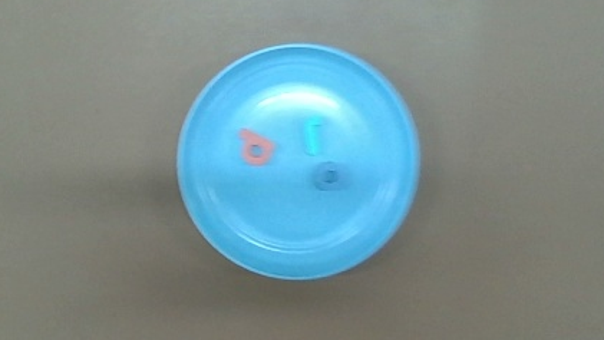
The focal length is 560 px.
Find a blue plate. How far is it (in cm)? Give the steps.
Location: (302, 152)
Edge pixels: (177, 162), (418, 162)
Span in pixels = 418 - 177 = 241 px
Real span ~ 19.9 cm
Depth = focal length * real span / span in pixels = 560 * 19.9 / 241 = 46.2 cm
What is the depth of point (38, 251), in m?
0.502
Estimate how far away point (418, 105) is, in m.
0.472
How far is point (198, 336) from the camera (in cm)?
51.8
